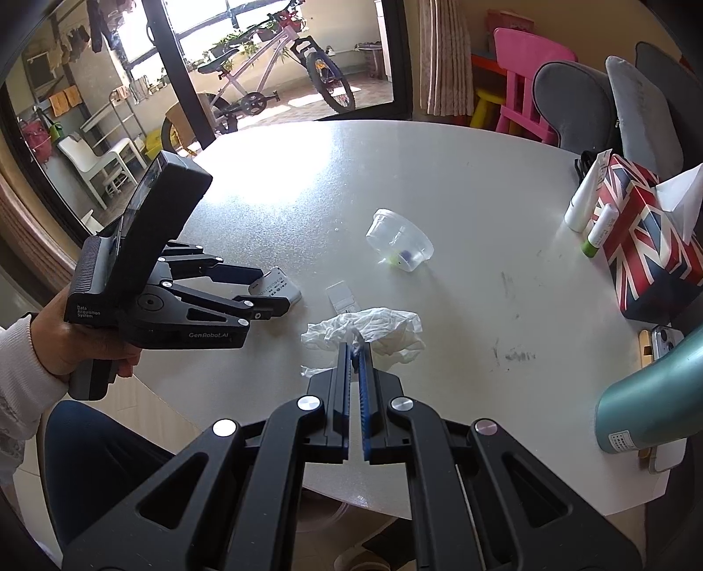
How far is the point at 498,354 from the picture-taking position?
0.19 m

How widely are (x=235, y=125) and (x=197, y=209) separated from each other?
4.632 ft

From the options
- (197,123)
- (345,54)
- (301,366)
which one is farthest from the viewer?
(345,54)

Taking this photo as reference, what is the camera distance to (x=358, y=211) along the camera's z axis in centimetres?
30.1

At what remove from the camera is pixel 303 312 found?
0.783 ft

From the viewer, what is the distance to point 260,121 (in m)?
1.84

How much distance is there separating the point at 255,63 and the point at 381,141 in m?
1.48

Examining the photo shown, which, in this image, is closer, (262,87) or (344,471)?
(344,471)

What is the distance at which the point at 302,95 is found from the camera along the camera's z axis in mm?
2093

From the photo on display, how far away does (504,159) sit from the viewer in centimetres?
32.8

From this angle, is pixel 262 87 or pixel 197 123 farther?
pixel 262 87

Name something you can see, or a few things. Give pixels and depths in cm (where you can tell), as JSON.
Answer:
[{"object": "crumpled white tissue", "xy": [369, 330], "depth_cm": 13.5}, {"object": "phone", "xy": [665, 340]}]

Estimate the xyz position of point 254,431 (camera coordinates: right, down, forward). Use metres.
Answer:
(-0.031, 0.046, 0.073)

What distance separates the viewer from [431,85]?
101.5cm

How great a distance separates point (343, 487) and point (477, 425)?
0.14m

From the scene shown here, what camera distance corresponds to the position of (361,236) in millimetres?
278

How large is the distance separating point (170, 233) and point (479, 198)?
12.20 inches

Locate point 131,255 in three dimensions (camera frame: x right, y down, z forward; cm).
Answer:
(-11.8, -1.7, 10.9)
